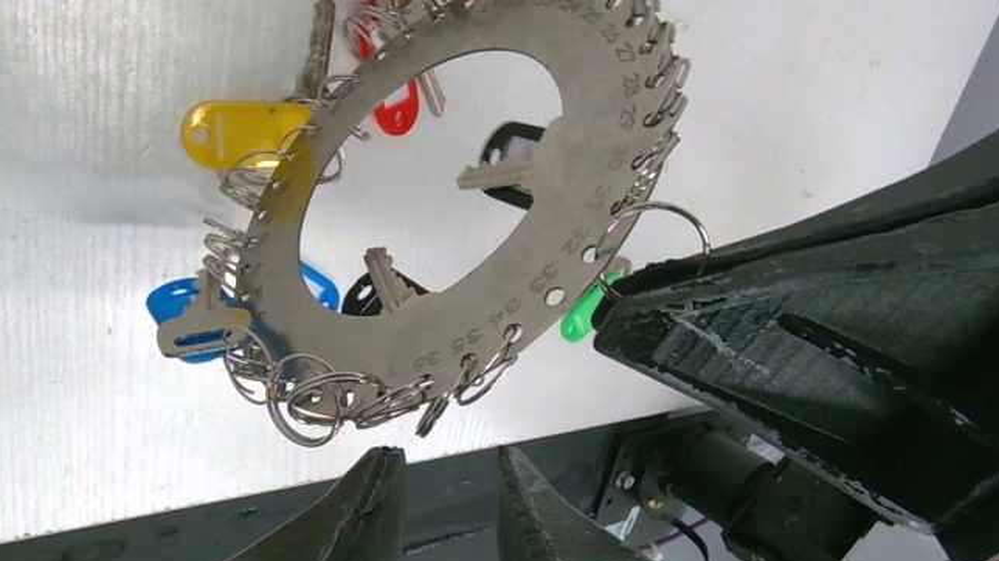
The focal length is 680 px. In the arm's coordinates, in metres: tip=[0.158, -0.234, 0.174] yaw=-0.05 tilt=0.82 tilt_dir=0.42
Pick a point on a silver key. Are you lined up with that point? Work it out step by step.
Silver key: at (394, 290)
Going straight down, the gripper lands at: (366, 404)
Gap right in the picture ≈ 0.020 m
Gap up in the picture ≈ 0.020 m
Picture right, in the arm's axes = (cos(yaw), sin(yaw)) = (cos(-0.05), sin(-0.05)) = (0.999, -0.050)
Picture up, in the arm's axes = (-sin(yaw), cos(yaw)) = (0.050, 0.999)
Move = gap right · picture right + gap up · picture up = 0.020 · (0.999, -0.050) + 0.020 · (0.050, 0.999) = (0.021, 0.019) m
Goal = tip + move = (0.158, -0.234) + (0.021, 0.019) = (0.179, -0.215) m
Length of the move = √(0.021² + 0.019²) = 0.028 m
Lined up (within 0.02 m)? 0.028 ≥ 0.02, so no
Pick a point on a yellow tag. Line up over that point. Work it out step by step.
Yellow tag: at (230, 127)
Going straight down, the gripper lands at: (366, 404)
Gap right in the picture ≈ 0.028 m (measured in the arm's xy plane; from this camera angle, the point appears left of the landing spot)
Gap up in the picture ≈ 0.047 m
Picture right, in the arm's axes = (cos(yaw), sin(yaw)) = (cos(-0.05), sin(-0.05)) = (0.999, -0.050)
Picture up, in the arm's axes = (-sin(yaw), cos(yaw)) = (0.050, 0.999)
Move = gap right · picture right + gap up · picture up = 0.028 · (0.999, -0.050) + 0.047 · (0.050, 0.999) = (0.030, 0.046) m
Goal = tip + move = (0.158, -0.234) + (0.030, 0.046) = (0.188, -0.188) m
Length of the move = √(0.030² + 0.046²) = 0.055 m
Lined up before moving (within 0.02 m)? 0.055 ≥ 0.02, so no
